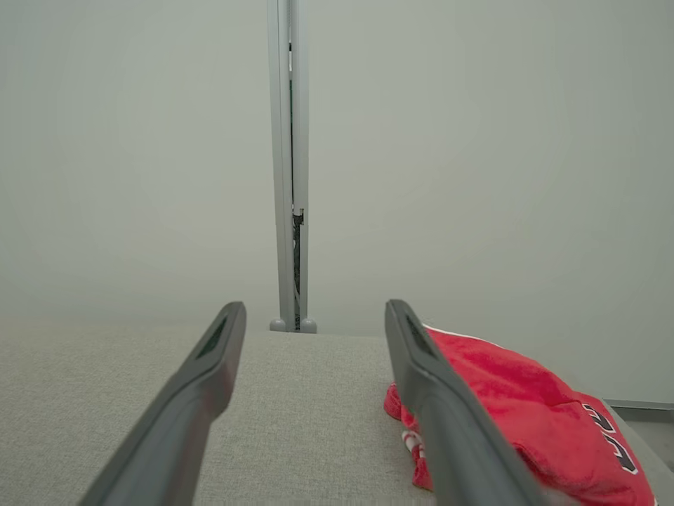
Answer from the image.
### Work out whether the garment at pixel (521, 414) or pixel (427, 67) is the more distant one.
My answer is pixel (427, 67).

